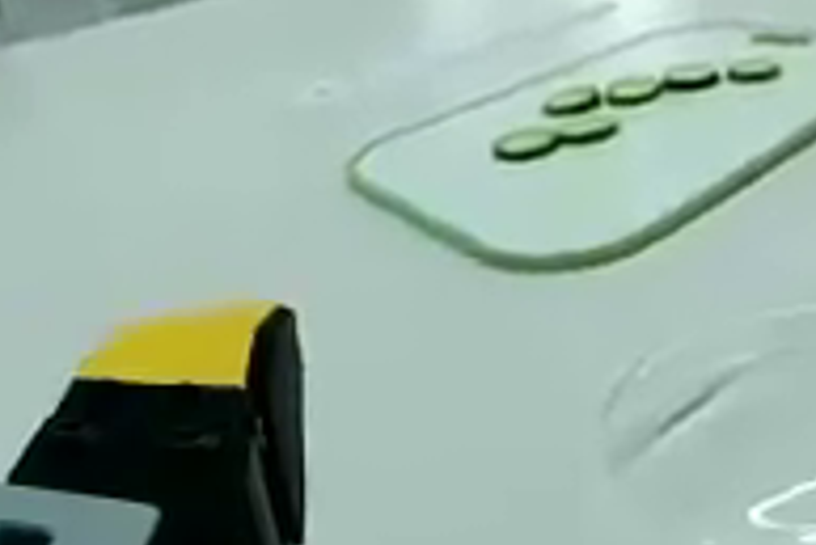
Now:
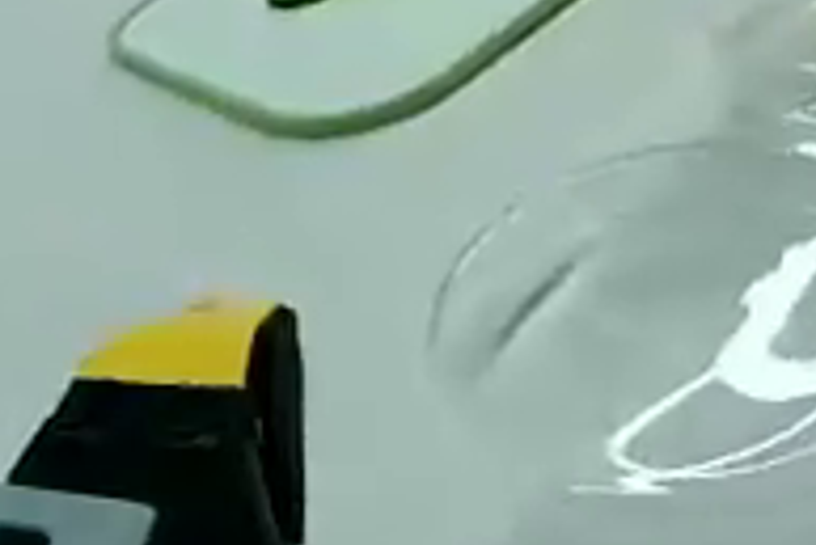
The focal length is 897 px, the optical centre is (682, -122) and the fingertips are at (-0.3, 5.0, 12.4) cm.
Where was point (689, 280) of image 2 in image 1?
out of view
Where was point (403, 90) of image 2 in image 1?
[605, 241]
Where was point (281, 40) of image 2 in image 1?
[501, 186]
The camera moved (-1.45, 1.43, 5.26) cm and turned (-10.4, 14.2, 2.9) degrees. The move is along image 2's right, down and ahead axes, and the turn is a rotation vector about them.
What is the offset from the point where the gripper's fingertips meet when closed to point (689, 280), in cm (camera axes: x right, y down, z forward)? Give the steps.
In image 1: out of view, so can't triangulate
Estimated depth ≈ 18.8 cm
Right of the camera ≈ 0.2 cm
Down from the camera ≈ 9.1 cm
From the fingertips = (right, down, depth) - fingertips = (0.2, 9.1, 18.8) - (-0.3, 5.0, 12.4) = (0.5, 4.1, 6.4) cm
Would the fingertips close on that exact spot? no
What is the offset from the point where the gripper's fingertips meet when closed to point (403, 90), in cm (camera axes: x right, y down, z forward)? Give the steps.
In image 1: (605, 241)
Lens distortion: too large to triangulate
Estimated depth ≈ 27.5 cm
Right of the camera ≈ -9.0 cm
Down from the camera ≈ 6.9 cm
From the fingertips = (right, down, depth) - fingertips = (-9.0, 6.9, 27.5) - (-0.3, 5.0, 12.4) = (-8.7, 1.9, 15.1) cm
Would the fingertips close on that exact spot? no
